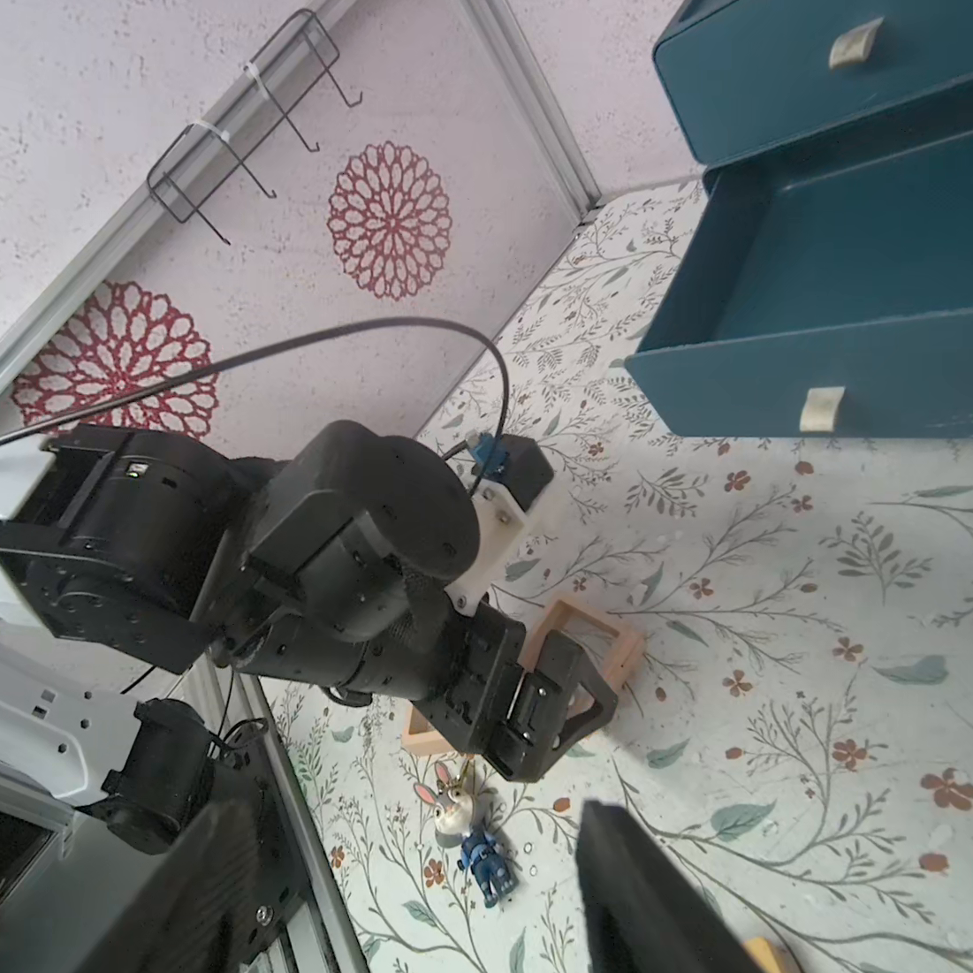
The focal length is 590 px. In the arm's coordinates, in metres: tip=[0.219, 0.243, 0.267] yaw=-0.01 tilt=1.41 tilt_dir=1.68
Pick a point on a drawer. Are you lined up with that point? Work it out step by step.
Drawer: at (752, 86)
Going straight down, the gripper lands: below the image
Offset right in the image ≈ 0.181 m
Offset up in the image ≈ 0.329 m
Image right, in the arm's axes = (cos(yaw), sin(yaw)) = (cos(-0.01), sin(-0.01)) = (1.000, -0.010)
Image up, in the arm's axes = (-sin(yaw), cos(yaw)) = (0.010, 1.000)
Move = offset right × image right + offset up × image up = 0.181 × (1.000, -0.010) + 0.329 × (0.010, 1.000) = (0.184, 0.327) m
Goal = tip + move = (0.219, 0.243) + (0.184, 0.327) = (0.403, 0.570) m
Length of the move = √(0.184² + 0.327²) = 0.375 m
Lined up (within 0.02 m)? 0.375 ≥ 0.02, so no
